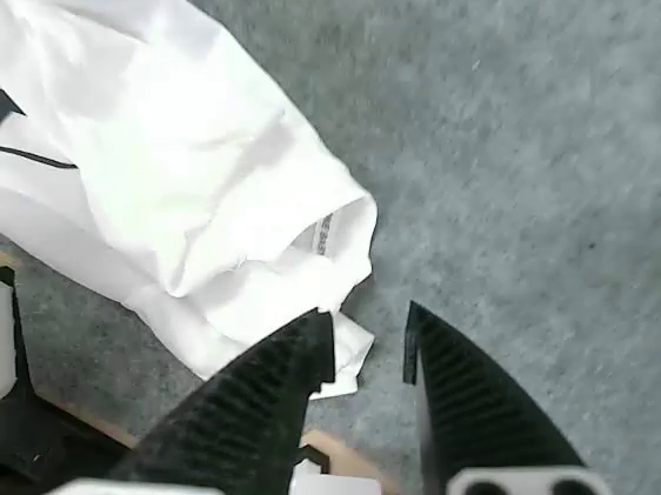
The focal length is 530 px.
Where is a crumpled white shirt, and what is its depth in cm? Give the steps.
Position in the image: (175, 168)
Edges: (97, 291), (259, 67)
Span in the image = √((259 − 97)² + (291 − 67)²) = 276 px
True span ≈ 13.4 cm
Depth = focal length × true span ÷ span in the image = 530 × 13.4 ÷ 276 = 25.7 cm
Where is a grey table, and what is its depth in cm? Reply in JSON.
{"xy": [563, 144], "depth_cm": 24.5}
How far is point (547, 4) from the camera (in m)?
0.24
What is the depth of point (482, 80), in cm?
24.2
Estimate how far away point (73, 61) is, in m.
0.24
